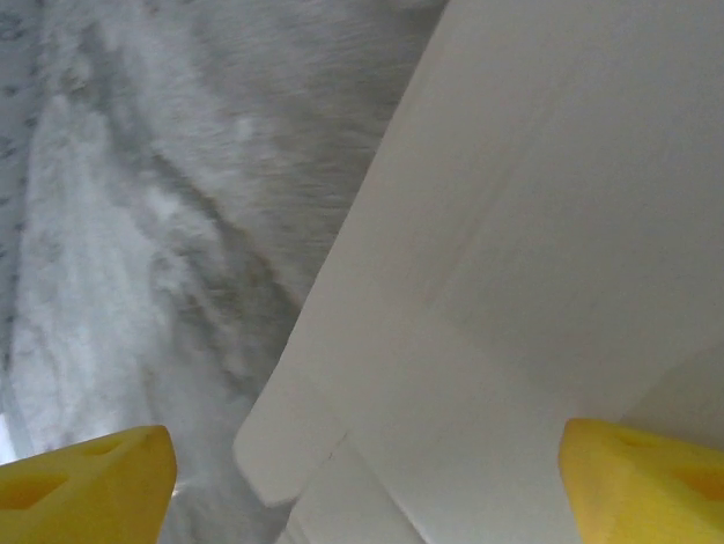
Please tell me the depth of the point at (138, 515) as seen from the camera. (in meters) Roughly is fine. I'd estimate 0.08 meters.
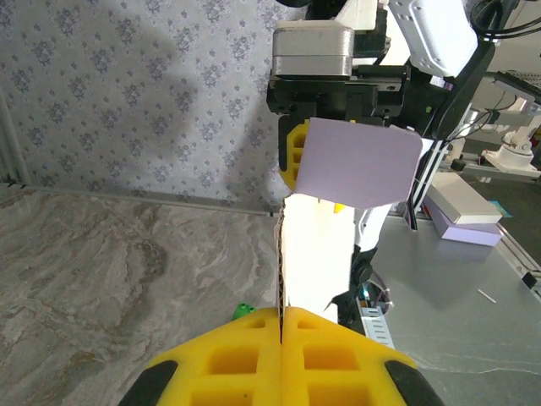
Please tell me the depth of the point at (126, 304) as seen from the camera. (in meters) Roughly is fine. I'd estimate 0.55 meters.
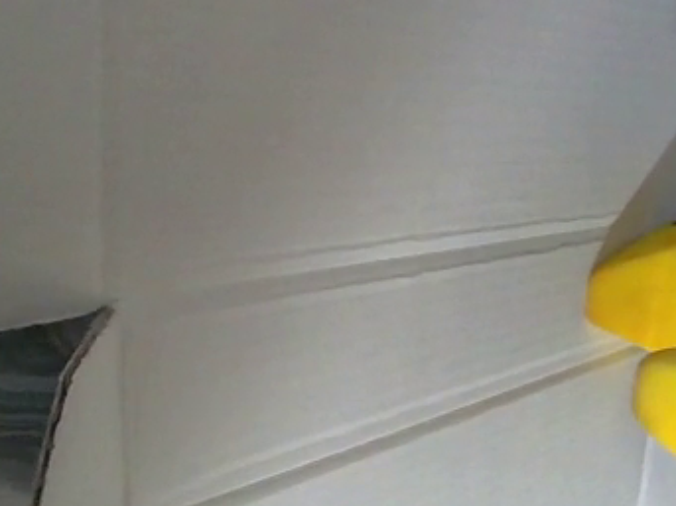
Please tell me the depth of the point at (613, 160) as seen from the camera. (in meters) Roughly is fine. I'd estimate 0.22 meters.
